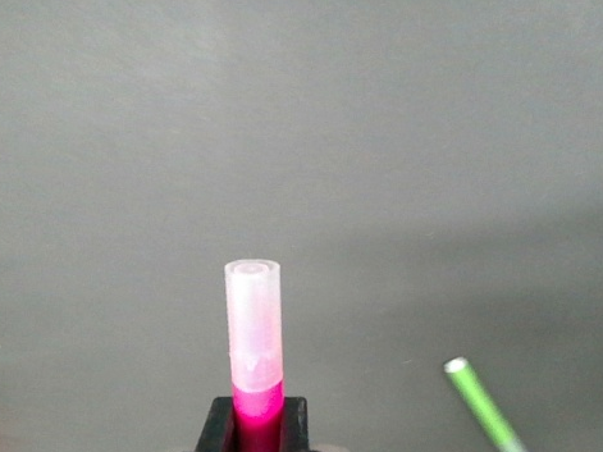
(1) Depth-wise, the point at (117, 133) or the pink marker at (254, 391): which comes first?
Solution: Comparing the point at (117, 133) with the pink marker at (254, 391), the nearer to the camera is the pink marker at (254, 391).
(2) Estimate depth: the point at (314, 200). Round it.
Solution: The camera is separated from the point at (314, 200) by 44 cm.
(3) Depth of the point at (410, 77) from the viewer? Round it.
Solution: The scene depth at the point at (410, 77) is 42 cm.
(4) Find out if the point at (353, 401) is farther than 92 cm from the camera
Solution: No.
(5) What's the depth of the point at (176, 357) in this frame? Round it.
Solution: The range from the camera to the point at (176, 357) is 47 cm.
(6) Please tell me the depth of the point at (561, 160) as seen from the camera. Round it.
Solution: The point at (561, 160) appears at a camera distance of 43 cm.
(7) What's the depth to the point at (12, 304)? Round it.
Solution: Measured from the camera, the point at (12, 304) is 46 cm away.
